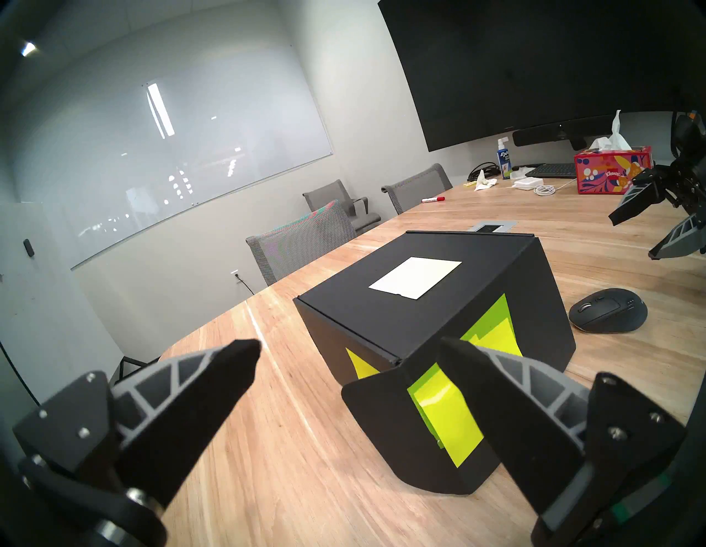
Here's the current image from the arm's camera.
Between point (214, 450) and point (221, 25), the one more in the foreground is point (214, 450).
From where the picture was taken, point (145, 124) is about 2.0 m away.
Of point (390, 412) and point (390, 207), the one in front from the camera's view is point (390, 412).
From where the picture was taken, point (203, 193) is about 2.3 m away.
